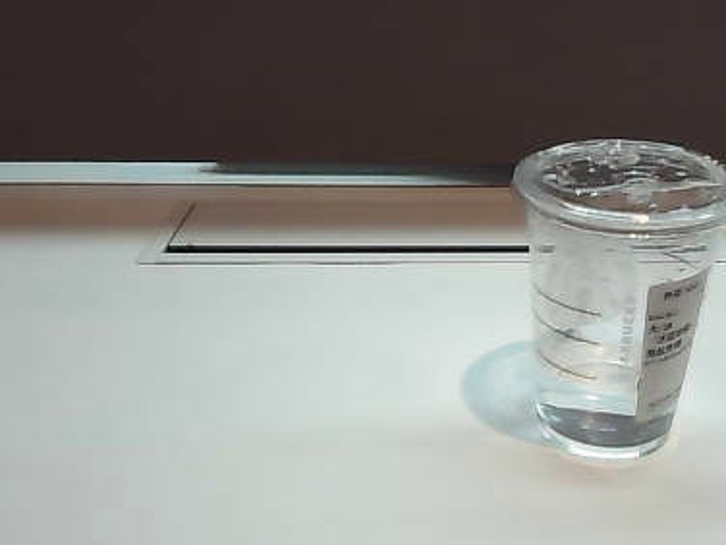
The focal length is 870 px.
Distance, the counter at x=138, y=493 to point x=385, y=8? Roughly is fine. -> Approximately 40 centimetres.
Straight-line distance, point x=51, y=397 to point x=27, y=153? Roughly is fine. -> Approximately 32 centimetres.
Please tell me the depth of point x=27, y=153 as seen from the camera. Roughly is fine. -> Approximately 72 centimetres.
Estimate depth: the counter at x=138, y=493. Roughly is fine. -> Approximately 38 centimetres.
